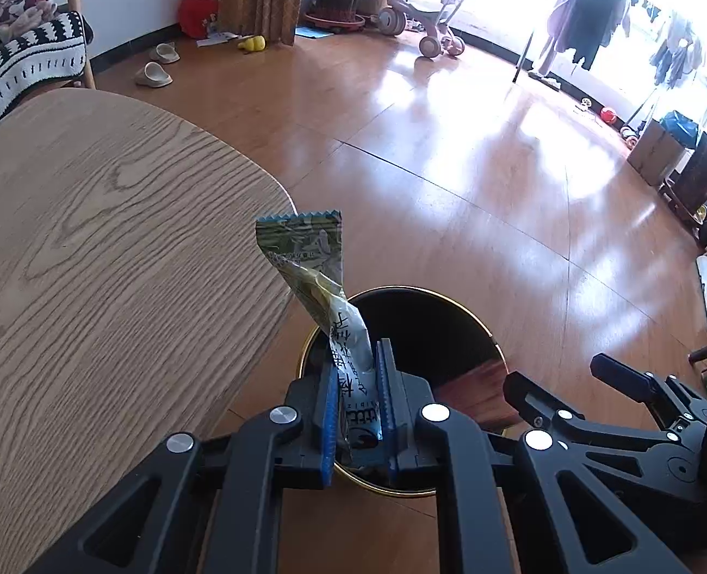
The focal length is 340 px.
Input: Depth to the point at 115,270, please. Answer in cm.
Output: 14.6 centimetres, roughly.
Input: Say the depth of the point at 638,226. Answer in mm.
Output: Around 1154 millimetres.
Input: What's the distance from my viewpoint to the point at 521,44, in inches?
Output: Roughly 81.0 inches.
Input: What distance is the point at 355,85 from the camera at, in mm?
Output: Close to 1263 millimetres.
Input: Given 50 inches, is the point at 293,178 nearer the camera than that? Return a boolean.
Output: True
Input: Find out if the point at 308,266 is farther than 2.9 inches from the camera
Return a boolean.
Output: True
